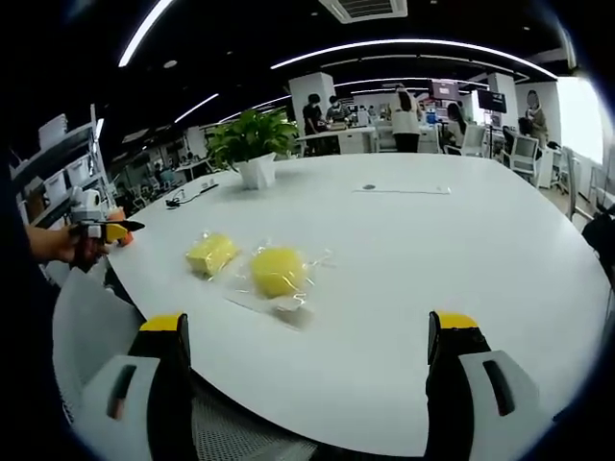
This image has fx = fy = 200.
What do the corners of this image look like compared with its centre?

Mostly dark, with rounded vignetting

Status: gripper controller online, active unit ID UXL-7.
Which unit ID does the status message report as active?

The active unit ID is UXL-7.

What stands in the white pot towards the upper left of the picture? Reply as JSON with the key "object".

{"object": "green leafy plant"}

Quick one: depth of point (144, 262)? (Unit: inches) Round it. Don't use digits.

seventeen inches

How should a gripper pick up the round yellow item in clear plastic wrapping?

Gently, without tearing the wrapping

